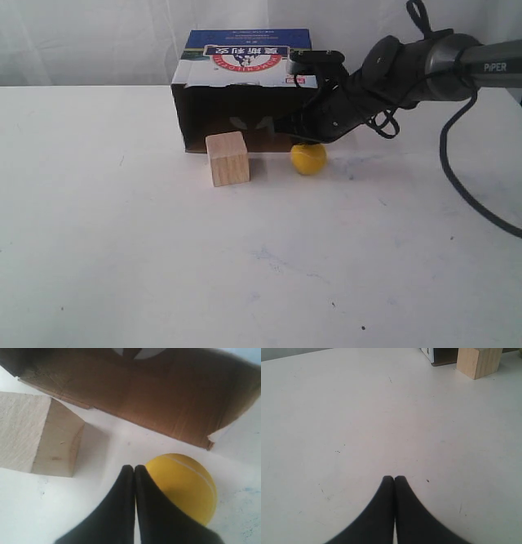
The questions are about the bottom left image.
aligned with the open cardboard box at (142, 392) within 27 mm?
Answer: No.
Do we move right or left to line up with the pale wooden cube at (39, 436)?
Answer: left
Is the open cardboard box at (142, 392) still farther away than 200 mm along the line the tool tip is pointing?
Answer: No.
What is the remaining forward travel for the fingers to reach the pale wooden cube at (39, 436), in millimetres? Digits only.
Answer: 49
